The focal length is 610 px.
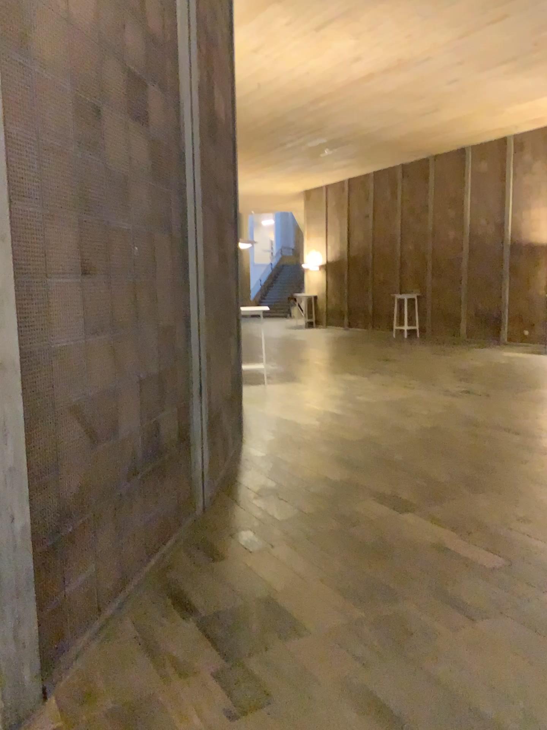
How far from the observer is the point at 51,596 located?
7.68ft

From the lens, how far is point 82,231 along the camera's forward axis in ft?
8.25

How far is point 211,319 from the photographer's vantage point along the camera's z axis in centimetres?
425

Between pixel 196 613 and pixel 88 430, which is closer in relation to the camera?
pixel 88 430

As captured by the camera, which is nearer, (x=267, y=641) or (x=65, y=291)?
(x=65, y=291)

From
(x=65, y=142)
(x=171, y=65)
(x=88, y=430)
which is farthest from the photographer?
(x=171, y=65)

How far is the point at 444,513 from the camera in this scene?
4.05 meters

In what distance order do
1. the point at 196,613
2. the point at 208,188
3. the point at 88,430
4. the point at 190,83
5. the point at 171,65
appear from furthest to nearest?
1. the point at 208,188
2. the point at 190,83
3. the point at 171,65
4. the point at 196,613
5. the point at 88,430

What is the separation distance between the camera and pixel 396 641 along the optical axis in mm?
2598

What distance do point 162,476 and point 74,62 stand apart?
6.92 ft

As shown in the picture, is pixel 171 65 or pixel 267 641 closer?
pixel 267 641

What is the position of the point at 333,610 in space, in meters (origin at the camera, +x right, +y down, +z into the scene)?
(0.29, 1.19, 2.86)

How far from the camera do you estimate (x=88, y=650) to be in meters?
2.55

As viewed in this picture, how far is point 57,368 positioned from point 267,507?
2.28 meters

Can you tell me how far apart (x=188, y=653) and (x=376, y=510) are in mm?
1919

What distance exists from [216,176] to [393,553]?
277 cm

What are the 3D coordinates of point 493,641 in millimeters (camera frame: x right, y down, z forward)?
(947, 1221, 2598)

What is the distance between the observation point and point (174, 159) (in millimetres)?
3518

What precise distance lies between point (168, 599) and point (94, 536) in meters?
0.59

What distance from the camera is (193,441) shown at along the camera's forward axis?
12.9 feet

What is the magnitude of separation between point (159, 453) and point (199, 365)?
81 cm

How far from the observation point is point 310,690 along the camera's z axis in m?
2.30

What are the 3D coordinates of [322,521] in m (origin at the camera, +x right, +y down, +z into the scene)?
(0.32, 1.08, 3.95)
